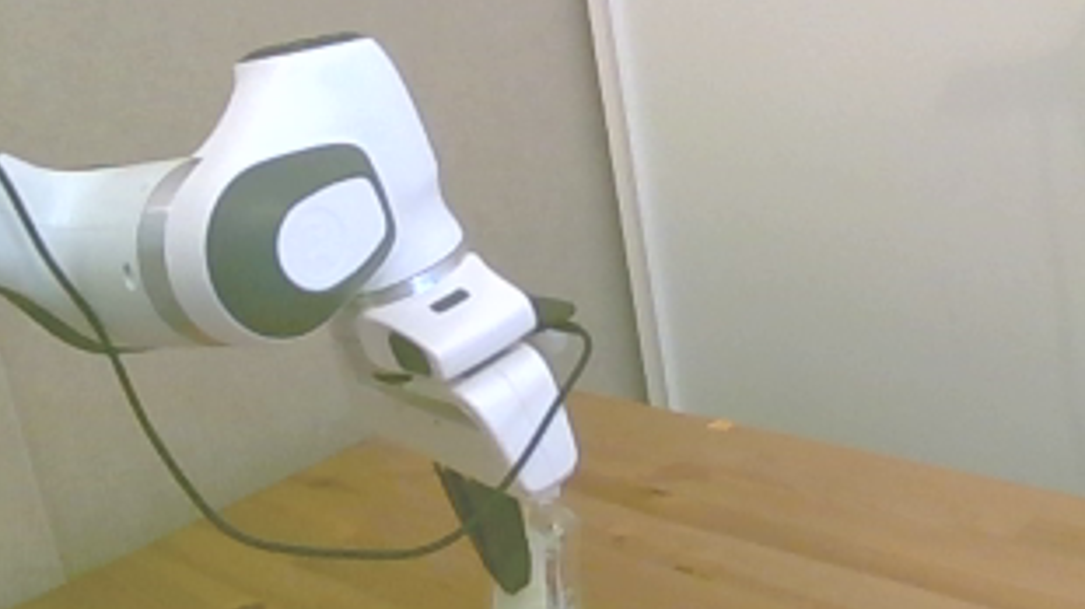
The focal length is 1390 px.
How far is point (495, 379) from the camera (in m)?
0.71
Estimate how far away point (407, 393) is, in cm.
79.5
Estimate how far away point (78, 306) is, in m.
0.68
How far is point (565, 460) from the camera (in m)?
0.73
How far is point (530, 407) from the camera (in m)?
0.72
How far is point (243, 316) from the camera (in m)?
0.64
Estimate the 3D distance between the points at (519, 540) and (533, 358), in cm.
15.4
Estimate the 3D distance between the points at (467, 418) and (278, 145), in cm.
18.0
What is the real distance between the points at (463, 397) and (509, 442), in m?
0.03
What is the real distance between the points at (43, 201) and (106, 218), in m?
0.04
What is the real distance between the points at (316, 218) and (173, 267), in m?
0.07
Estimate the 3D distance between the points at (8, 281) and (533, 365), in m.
0.26
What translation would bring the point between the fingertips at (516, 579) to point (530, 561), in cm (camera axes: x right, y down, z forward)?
0.9, -1.2, -0.5
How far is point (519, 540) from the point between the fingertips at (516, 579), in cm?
3.1
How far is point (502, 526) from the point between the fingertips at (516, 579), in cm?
4.7
